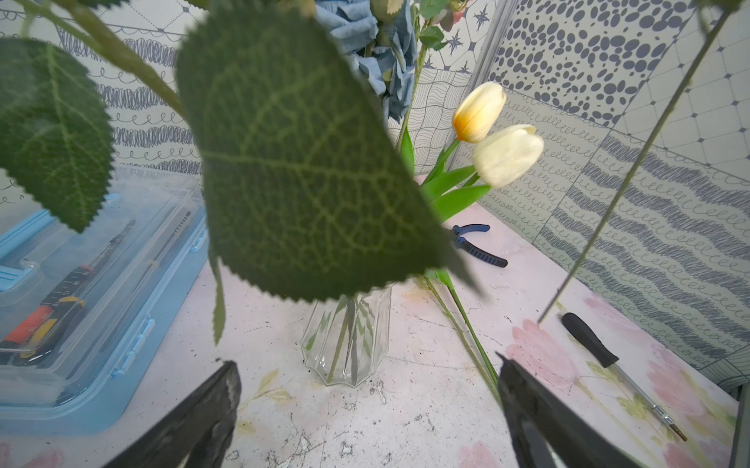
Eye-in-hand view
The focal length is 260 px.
To line up with the vase, the gripper must shift left.
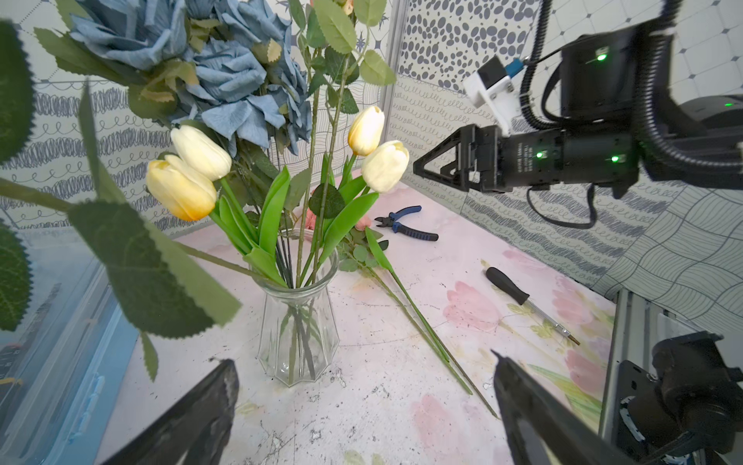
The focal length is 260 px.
To line up with the bloom at (179, 186), the gripper must shift left.
